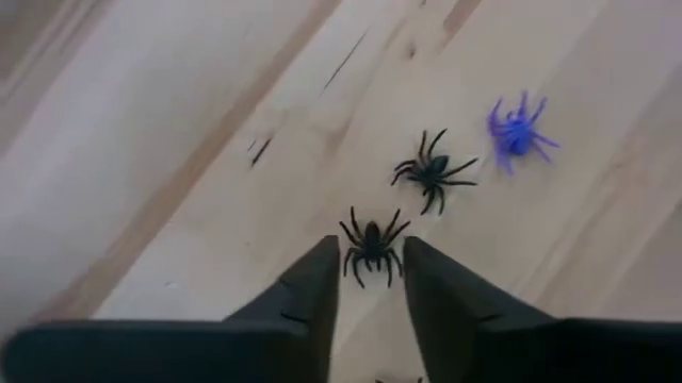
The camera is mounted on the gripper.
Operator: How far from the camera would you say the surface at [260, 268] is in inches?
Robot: 5.4
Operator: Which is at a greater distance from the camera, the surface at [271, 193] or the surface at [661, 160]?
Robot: surface at [661, 160]
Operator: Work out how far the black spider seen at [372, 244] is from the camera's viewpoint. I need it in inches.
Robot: 5.6
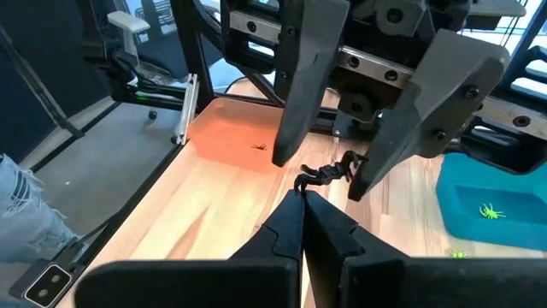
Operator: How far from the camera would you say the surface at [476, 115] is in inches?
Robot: 5.4
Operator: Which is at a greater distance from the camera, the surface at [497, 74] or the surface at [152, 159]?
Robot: surface at [152, 159]
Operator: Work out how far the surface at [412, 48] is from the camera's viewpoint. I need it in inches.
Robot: 5.3
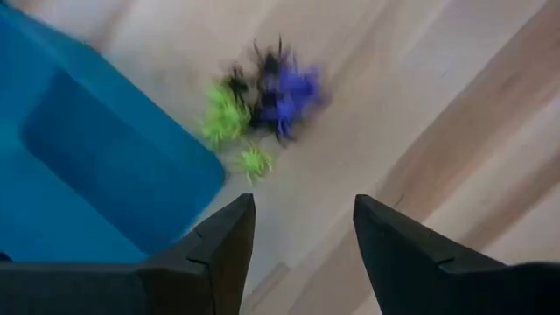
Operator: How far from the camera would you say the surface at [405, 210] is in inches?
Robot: 7.8
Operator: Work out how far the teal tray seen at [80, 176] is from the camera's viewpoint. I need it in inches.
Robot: 9.3
